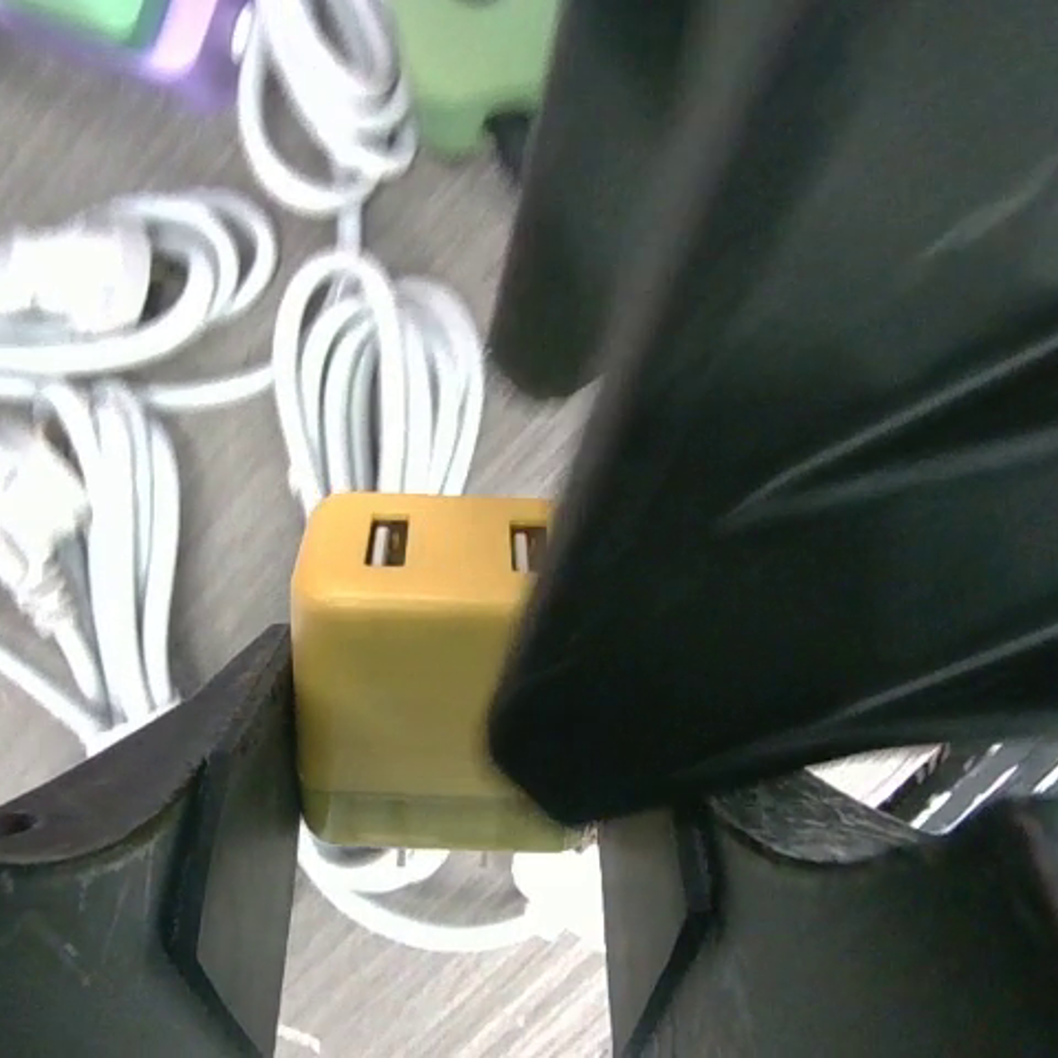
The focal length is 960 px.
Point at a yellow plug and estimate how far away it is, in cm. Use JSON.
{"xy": [408, 585], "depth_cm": 10.9}
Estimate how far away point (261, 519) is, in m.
0.285
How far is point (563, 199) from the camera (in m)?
0.122
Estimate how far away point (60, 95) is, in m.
0.278
